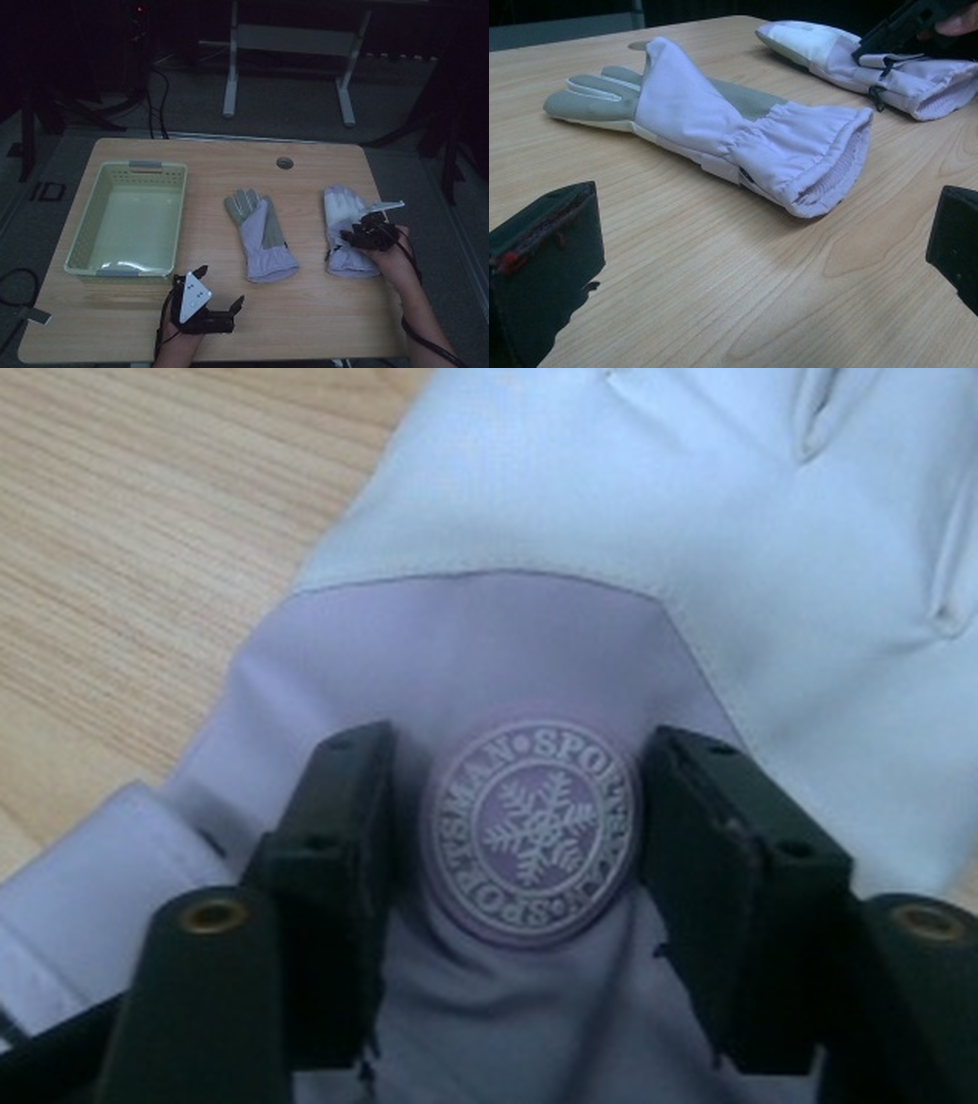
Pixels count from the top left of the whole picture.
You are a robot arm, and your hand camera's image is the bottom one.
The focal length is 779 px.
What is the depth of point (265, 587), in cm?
14.3
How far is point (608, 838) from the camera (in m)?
0.095
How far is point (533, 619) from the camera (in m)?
0.117
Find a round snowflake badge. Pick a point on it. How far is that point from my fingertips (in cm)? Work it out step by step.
Where the fingertips would meet: at (506, 802), depth: about 11.2 cm
Round snowflake badge: at (529, 830), depth: about 9.5 cm
Ahead = object depth - fingertip depth = 9.5 - 11.2 = -1.7 cm
Right of the fingertips: about 0.2 cm
Down from the fingertips: about 0.2 cm
Straight-line distance = sqrt(ahead^2 + right^2 + down^2) = sqrt((-1.7)^2 + 0.2^2 + 0.2^2) = 1.7 cm
